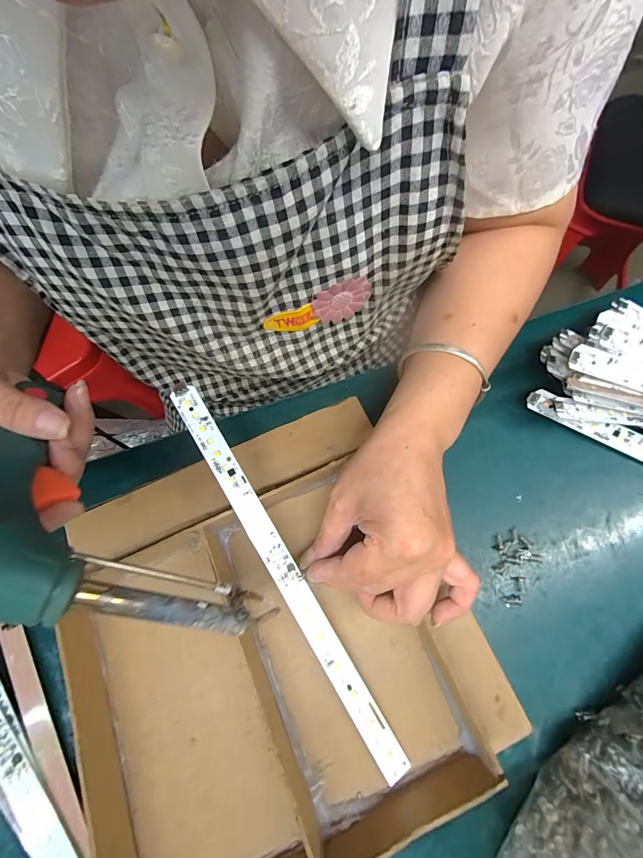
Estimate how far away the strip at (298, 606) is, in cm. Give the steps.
Edges: (179, 388), (402, 778)
Real size ≈ 29.8 cm
Apparent size = sqrt((402 - 179)^2 + (778 - 388)^2) = 449 px
Focal length ≈ 340 px
Depth = focal length * real size / apparent size = 340 * 29.8 / 449 = 22.6 cm
